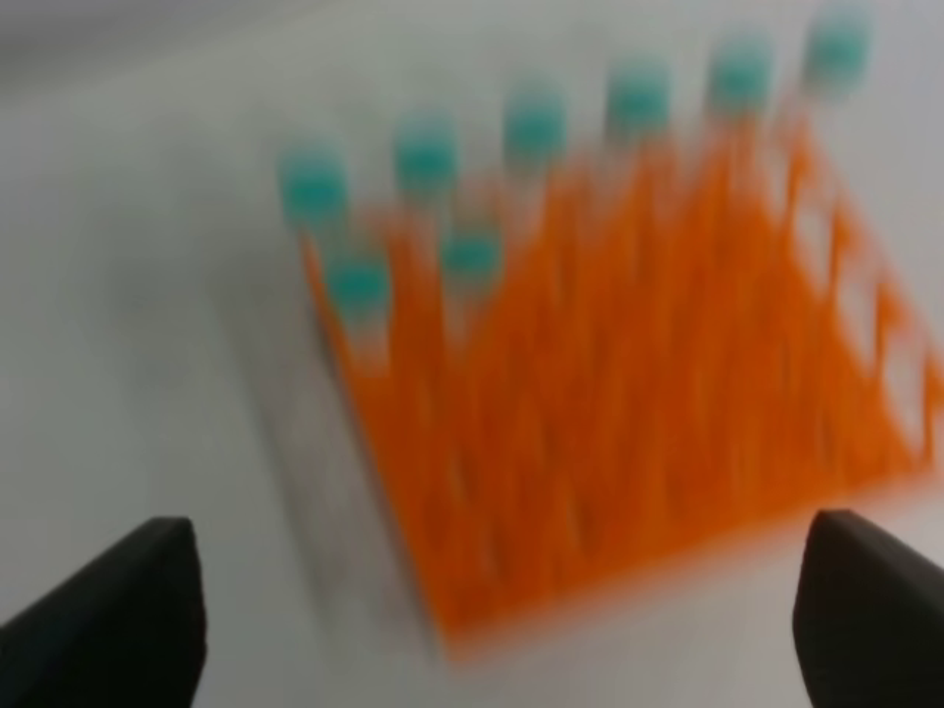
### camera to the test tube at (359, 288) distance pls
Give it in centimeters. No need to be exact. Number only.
40

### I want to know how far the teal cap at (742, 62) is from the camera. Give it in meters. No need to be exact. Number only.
0.46

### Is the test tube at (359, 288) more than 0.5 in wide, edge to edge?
yes

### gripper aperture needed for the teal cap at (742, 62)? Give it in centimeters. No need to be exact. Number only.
3

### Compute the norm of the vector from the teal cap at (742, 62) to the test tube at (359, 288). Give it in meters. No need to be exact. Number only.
0.23

